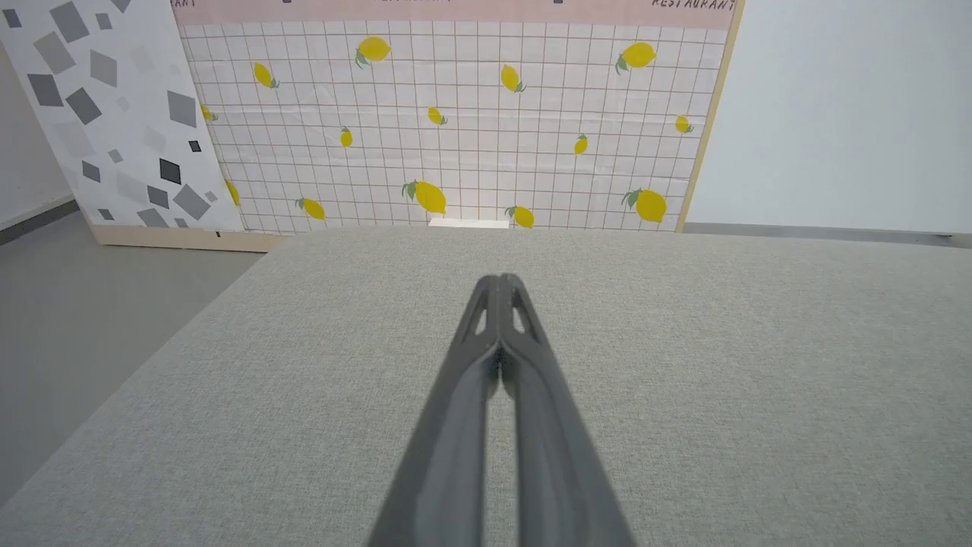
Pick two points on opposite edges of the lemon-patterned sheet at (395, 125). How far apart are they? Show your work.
Real size ~ 121.7 cm
Edges: (209, 127), (704, 124)
Apparent size = sqrt((704 - 209)**2 + (127 - 124)**2) = 495 px
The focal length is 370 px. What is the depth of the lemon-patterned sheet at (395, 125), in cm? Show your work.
Depth = focal length * real size / apparent size = 370 * 121.7 / 495 = 91.0 cm
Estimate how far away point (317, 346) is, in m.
0.301
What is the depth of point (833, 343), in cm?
29.2
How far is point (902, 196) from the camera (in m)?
1.078
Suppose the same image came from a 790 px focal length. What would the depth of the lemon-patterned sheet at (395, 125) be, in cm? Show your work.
Depth = focal length * real size / apparent size = 790 * 121.7 / 495 = 194.2 cm
